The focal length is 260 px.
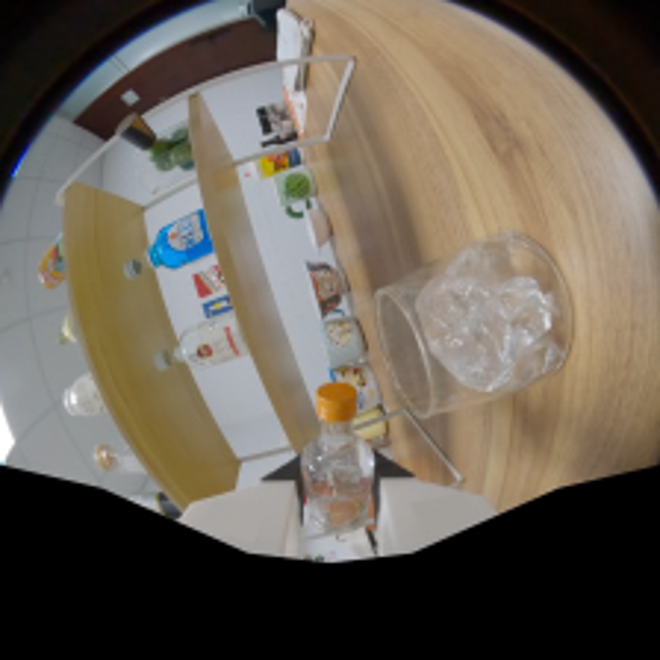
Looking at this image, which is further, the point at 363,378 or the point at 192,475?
the point at 363,378

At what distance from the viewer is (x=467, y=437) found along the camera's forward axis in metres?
0.220

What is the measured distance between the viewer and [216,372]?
2.052 meters

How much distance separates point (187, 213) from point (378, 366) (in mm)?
2037

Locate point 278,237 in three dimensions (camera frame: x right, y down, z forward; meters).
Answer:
(-0.402, -0.736, 1.880)

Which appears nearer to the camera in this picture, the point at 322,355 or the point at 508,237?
the point at 508,237

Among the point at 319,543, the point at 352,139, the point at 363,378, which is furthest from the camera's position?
the point at 319,543

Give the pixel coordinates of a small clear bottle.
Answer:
(337, 475)

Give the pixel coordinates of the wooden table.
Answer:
(487,134)

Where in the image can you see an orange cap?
[337,399]

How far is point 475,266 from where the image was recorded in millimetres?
91

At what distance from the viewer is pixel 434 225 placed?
0.174 metres

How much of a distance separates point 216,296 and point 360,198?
1.880 m

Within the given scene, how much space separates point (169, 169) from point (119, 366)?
199 mm

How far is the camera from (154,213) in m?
1.670

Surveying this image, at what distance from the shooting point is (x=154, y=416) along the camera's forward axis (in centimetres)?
23.3

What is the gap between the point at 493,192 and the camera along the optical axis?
0.101 metres

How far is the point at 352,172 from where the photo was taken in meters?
0.292

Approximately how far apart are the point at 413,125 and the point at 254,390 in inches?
87.36

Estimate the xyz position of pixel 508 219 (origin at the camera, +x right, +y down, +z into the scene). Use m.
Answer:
(0.092, -0.058, 0.100)
